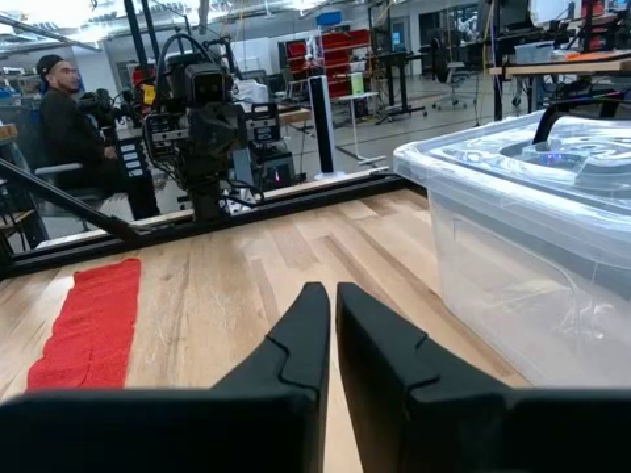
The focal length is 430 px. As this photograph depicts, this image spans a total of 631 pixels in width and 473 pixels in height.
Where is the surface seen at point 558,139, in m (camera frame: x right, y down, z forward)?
(0.174, -0.069, 0.315)

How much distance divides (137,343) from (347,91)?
4.452 metres

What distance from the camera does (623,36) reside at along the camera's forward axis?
293.7 cm

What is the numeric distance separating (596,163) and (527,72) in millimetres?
3325

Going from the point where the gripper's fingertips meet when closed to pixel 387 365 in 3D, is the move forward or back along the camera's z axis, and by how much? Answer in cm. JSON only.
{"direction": "back", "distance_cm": 4.0}

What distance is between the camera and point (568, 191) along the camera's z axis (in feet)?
0.724

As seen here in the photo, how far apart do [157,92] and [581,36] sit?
151.05 inches

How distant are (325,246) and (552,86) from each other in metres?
3.388

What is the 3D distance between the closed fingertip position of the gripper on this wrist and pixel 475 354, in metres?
0.284

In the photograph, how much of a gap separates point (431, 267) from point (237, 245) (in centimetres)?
30.2

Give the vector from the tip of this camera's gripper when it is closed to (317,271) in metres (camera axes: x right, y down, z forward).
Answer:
(-0.003, 0.025, 0.426)

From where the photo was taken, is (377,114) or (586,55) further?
(377,114)

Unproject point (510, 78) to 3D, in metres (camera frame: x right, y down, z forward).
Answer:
(1.480, -1.206, 3.309)

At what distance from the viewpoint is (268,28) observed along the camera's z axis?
4511mm

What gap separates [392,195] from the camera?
76.3 cm

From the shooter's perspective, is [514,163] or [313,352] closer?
[313,352]

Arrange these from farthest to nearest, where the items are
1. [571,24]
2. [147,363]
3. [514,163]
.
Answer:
[571,24] → [147,363] → [514,163]

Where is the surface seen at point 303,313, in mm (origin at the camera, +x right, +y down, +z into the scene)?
(-3, 15, 85)

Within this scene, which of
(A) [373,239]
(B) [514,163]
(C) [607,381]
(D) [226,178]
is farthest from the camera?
(D) [226,178]

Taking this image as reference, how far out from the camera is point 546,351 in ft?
0.979

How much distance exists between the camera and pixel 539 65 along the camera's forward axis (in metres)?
3.083

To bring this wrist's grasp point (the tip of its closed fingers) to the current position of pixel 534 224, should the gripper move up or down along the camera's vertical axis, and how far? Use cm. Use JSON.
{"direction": "up", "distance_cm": 2.5}

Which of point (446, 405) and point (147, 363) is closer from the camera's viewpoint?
point (446, 405)

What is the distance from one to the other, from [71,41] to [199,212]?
4.275m

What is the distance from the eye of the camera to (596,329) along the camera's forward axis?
24.7 cm

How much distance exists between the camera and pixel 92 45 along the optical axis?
4013 mm

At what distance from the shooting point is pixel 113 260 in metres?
0.684
